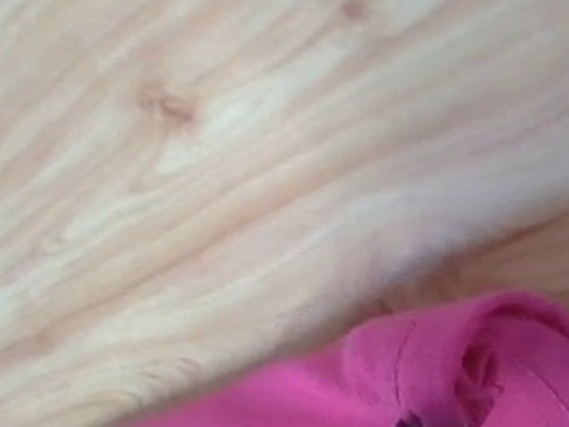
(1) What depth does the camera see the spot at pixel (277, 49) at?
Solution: 17.3 cm.
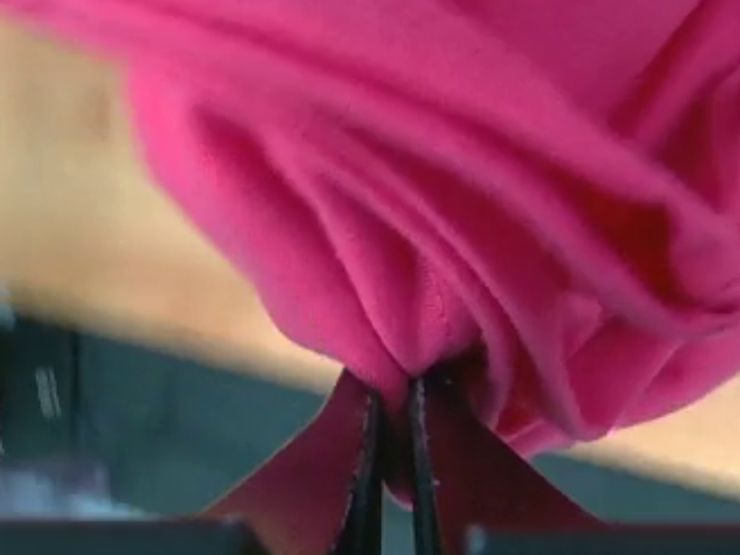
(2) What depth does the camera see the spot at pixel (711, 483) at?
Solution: 41.0 cm.
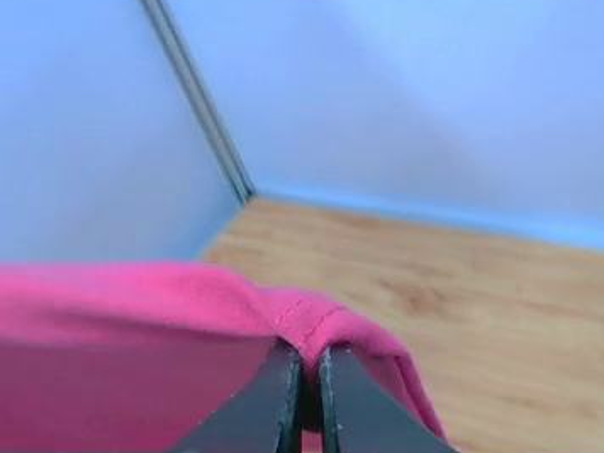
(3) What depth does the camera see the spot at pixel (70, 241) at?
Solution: 102.6 cm.
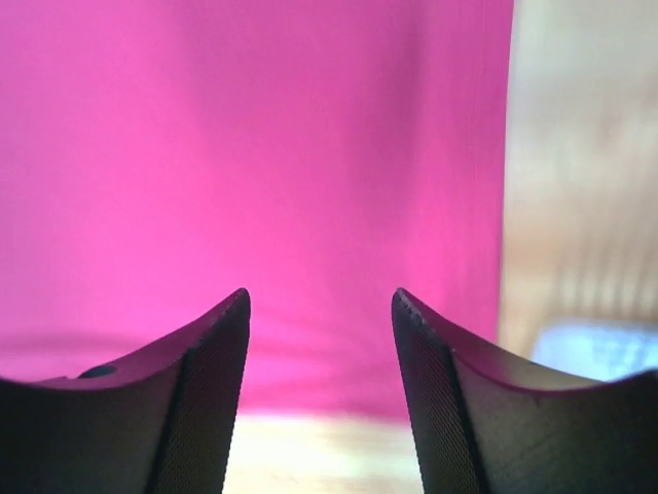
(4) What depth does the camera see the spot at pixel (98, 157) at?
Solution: 22.8 cm.
